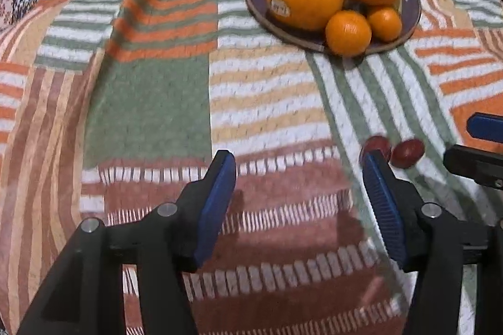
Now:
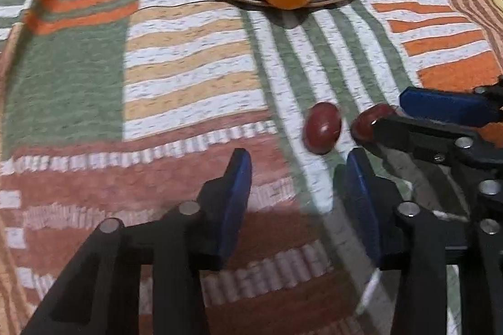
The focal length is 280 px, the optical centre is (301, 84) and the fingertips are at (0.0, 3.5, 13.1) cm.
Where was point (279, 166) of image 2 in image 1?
[342, 182]
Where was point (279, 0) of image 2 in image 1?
[342, 50]
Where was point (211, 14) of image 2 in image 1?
[282, 57]
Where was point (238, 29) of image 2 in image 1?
[306, 71]
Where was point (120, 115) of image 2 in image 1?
[207, 138]
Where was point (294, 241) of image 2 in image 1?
[352, 239]
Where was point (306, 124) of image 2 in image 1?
[362, 151]
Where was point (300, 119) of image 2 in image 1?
[358, 147]
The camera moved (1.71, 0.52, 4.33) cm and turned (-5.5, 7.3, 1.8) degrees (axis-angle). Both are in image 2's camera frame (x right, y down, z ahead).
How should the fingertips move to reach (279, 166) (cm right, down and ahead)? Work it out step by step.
Same point in image 1: (342, 182)
Lens distortion: too large to triangulate
Estimated depth: about 13.9 cm
Right of the camera = (x - centre x) * depth / focal length = (279 - 301) * 13.9 / 280 = -1.1 cm
Down from the camera = (y - centre y) * depth / focal length = (166 - 84) * 13.9 / 280 = 4.1 cm
From the fingertips = (right, down, depth) - fingertips = (-1.1, 4.1, 13.9) - (0.0, 3.5, 13.1) = (-1.1, 0.6, 0.8) cm
Between the fingers? maybe
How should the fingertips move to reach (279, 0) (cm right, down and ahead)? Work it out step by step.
Same point in image 1: (342, 50)
Lens distortion: small
Without the rotation = (342, 50) rotated by (5.5, -7.3, -1.8) degrees = (305, 22)
Shift in x = 305 - 279 = 26 px
Pixels from centre = 305 - 301 = 4 px
Depth = (focal length * move right - pixels from centre * move ahead) / shift = (280 * 1.71 - 4 * 4.33) / 26 = (478.8 - 17.32) / 26 = 461.48 / 26 = 17.7 cm
Right of the camera: about -1.4 cm
Down from the camera: about -5.5 cm
From the fingertips = (right, down, depth) - fingertips = (-1.4, -5.5, 17.7) - (0.0, 3.5, 13.1) = (-1.4, -9.0, 4.6) cm
Between the fingers? no
